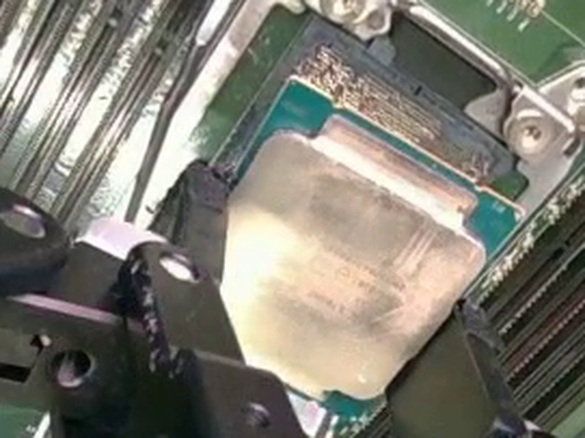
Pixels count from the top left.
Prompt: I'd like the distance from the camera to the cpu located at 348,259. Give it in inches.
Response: The camera is 5.6 in from the cpu located at 348,259.

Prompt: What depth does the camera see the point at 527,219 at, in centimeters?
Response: I'd estimate 19.0 cm.

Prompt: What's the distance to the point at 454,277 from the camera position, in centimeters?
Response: That's 14.4 cm.

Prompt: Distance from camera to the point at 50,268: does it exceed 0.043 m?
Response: Yes

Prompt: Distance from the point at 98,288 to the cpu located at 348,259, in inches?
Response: Estimated: 1.8 in.

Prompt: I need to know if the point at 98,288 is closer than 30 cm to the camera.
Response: Yes

